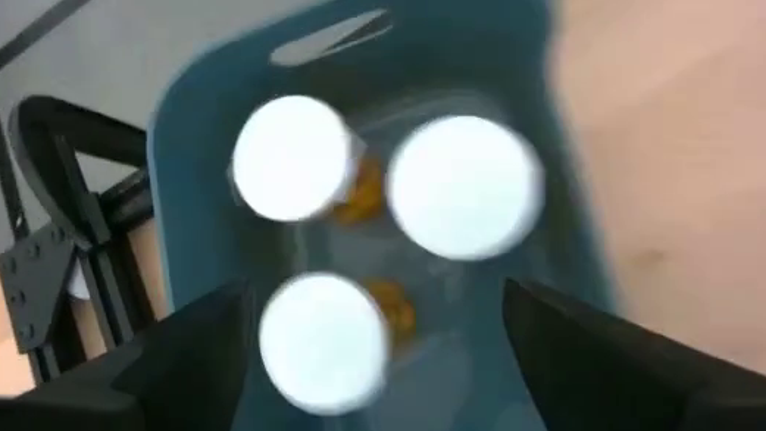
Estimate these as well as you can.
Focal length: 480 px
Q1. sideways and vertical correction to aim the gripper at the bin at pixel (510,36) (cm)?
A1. Right 4.8 cm and up 5.8 cm

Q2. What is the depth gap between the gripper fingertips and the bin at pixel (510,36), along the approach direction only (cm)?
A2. 7.5 cm

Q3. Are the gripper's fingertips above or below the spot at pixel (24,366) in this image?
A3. Above

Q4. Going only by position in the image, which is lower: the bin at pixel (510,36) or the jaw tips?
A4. The jaw tips

